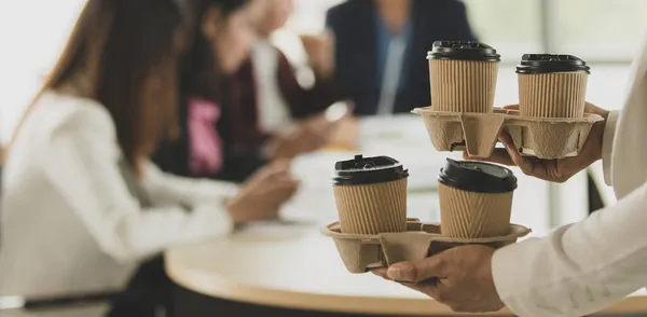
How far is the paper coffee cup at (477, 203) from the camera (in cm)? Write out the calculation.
Edge pixels: (477, 160), (477, 238)
Physical span ≈ 8.7 cm
Span in the image = 238 − 160 = 78 px
Focal length ≈ 1540 px
Depth = focal length × physical span / span in the image = 1540 × 8.7 / 78 = 171.8 cm
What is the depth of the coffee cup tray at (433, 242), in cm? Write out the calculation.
Edge pixels: (332, 240), (531, 229)
Physical span ≈ 22.5 cm
Span in the image = √((531 − 332)² + (240 − 229)²) = 199 px
Depth = focal length × physical span / span in the image = 1540 × 22.5 / 199 = 174.1 cm
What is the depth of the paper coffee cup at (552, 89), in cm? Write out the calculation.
Edge pixels: (515, 71), (589, 71)
Physical span ≈ 8.3 cm
Span in the image = 589 − 515 = 74 px
Depth = focal length × physical span / span in the image = 1540 × 8.3 / 74 = 172.7 cm
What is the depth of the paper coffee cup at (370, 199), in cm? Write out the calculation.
Edge pixels: (370, 157), (370, 234)
Physical span ≈ 8.9 cm
Span in the image = 234 − 157 = 77 px
Depth = focal length × physical span / span in the image = 1540 × 8.9 / 77 = 178.0 cm
